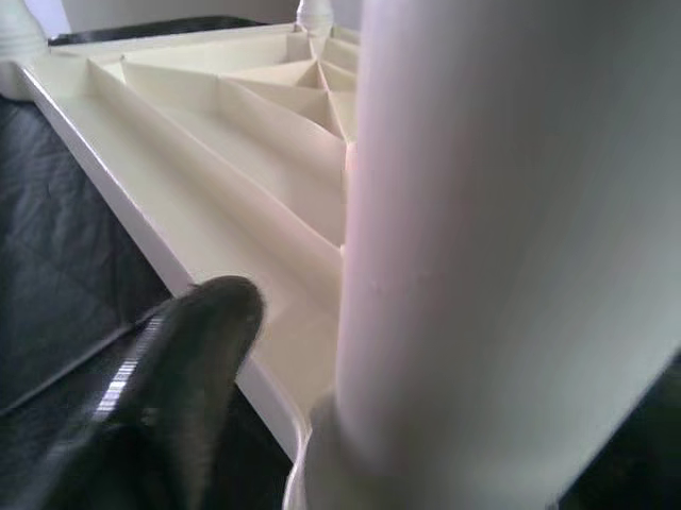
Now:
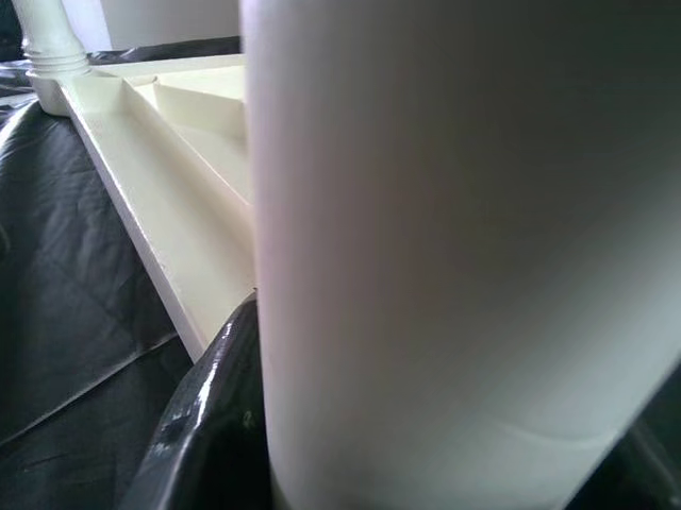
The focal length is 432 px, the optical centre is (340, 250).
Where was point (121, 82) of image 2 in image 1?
[86, 61]
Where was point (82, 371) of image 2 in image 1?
[65, 349]
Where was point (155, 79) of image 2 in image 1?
[123, 57]
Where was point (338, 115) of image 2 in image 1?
out of view
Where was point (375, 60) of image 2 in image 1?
out of view
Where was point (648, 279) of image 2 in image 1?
out of view
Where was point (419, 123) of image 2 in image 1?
out of view
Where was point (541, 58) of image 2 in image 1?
out of view
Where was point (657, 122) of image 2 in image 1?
out of view
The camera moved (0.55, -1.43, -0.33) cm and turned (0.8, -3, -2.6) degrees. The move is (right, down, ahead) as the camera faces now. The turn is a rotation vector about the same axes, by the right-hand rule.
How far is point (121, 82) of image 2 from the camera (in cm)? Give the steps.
Match in image 1: (86, 61)
Lens distortion: small
Without the rotation = (86, 61) rotated by (-0.8, 3, 2.6) degrees = (125, 63)
Parallax in y = 63 - 82 = -19 px
Pixels from centre = 63 - 250 = -187 px
Depth = (focal length * move down - pixels from centre * move ahead) / parallax = (432 * (-1.43) - (-187) * (-0.33)) / (-19) = (-617.76 - 61.71) / (-19) = -679.47 / (-19) = 35.8 cm
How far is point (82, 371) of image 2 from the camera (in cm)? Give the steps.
Match in image 1: (65, 349)
Lens distortion: small
Without the rotation = (65, 349) rotated by (-0.8, 3, 2.6) degrees = (91, 340)
Parallax in y = 340 - 371 = -31 px
Pixels from centre = 340 - 250 = 90 px
Depth = (focal length * move down - pixels from centre * move ahead) / parallax = (432 * (-1.43) - 90 * (-0.33)) / (-31) = (-617.76 - (-29.7)) / (-31) = -588.06 / (-31) = 19.0 cm
